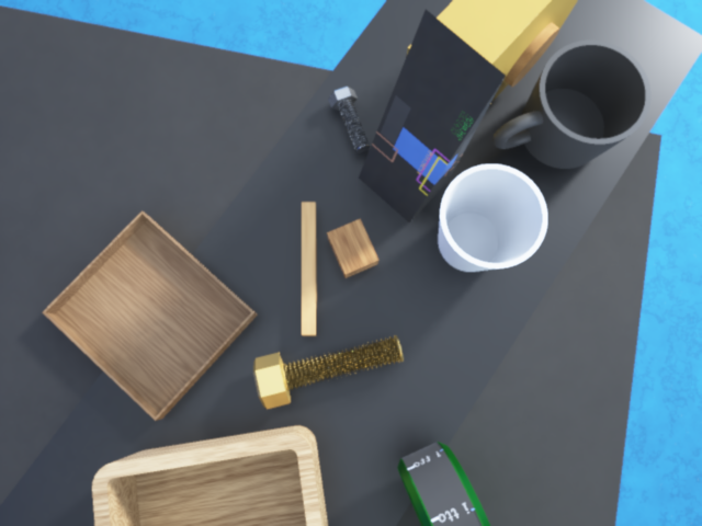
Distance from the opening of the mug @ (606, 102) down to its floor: 5.8 centimeters
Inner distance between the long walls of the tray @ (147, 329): 9.6 centimeters
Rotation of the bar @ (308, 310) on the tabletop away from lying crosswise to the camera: 89°
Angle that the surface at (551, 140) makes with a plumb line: 4°
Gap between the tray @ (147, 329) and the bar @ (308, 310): 3.3 centimeters
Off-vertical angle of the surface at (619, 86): 4°
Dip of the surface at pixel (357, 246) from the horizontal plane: 0°
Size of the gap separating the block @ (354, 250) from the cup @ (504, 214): 4.5 centimeters
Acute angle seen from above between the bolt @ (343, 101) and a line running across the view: 69°
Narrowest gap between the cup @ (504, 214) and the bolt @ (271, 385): 6.6 centimeters
